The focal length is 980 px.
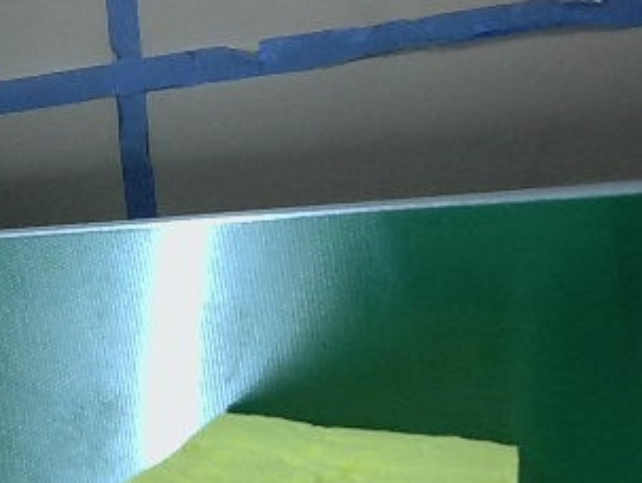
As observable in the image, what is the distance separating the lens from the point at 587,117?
24.7 cm

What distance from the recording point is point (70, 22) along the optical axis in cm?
28.8

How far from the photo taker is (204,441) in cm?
19.0

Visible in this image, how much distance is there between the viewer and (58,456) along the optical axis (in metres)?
0.221

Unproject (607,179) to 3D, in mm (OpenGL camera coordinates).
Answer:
(70, 15, -247)

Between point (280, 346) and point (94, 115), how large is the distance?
12.1cm

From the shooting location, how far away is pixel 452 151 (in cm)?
25.8

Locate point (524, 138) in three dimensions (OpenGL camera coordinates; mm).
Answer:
(51, 26, -252)

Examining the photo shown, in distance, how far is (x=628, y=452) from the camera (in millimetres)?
183

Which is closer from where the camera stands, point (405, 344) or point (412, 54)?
point (405, 344)

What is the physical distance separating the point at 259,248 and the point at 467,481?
0.062 metres

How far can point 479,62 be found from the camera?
25.3cm

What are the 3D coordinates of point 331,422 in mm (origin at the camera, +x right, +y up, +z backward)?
(2, -37, -200)

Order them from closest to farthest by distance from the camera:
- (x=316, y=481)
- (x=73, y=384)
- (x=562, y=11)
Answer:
1. (x=316, y=481)
2. (x=73, y=384)
3. (x=562, y=11)

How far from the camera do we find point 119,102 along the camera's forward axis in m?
0.286

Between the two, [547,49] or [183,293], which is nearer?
[183,293]

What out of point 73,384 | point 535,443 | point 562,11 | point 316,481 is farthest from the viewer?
point 562,11

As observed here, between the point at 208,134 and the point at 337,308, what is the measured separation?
0.325 ft

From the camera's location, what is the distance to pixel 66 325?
217 mm

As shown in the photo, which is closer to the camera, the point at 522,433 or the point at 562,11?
the point at 522,433

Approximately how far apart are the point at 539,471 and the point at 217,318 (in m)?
0.070

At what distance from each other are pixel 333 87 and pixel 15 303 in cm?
10.3
